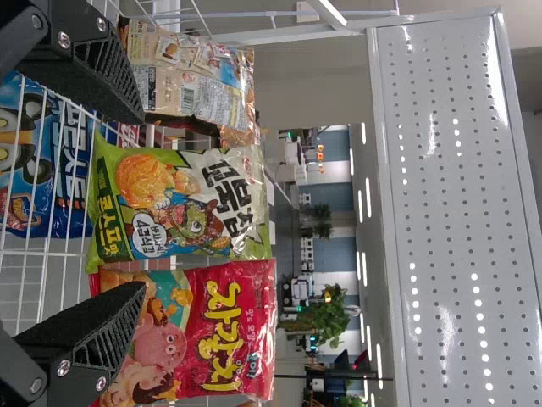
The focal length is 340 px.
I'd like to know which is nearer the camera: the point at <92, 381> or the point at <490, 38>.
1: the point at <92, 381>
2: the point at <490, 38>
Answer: 1
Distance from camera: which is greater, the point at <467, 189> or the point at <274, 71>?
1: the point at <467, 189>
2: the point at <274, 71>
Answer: 2
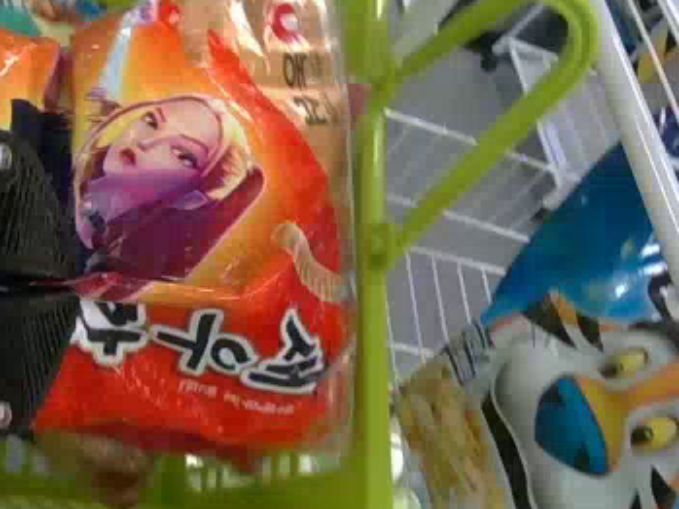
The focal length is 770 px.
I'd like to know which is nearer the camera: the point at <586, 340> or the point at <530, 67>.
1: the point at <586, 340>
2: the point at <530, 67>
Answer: 1
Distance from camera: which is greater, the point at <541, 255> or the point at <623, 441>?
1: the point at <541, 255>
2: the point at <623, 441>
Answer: 1
